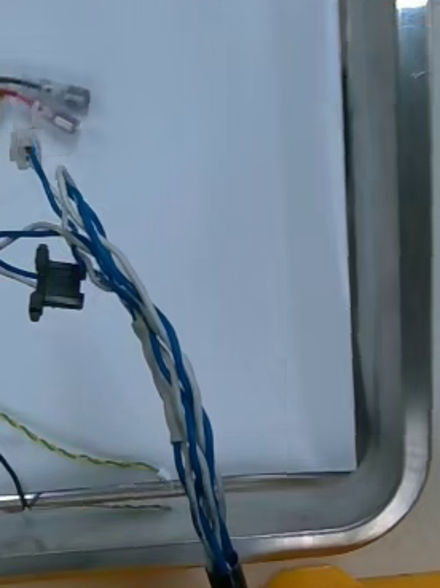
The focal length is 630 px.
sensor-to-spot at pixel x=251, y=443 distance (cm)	25.3
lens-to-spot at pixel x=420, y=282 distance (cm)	21.3
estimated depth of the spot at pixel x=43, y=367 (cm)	24.8
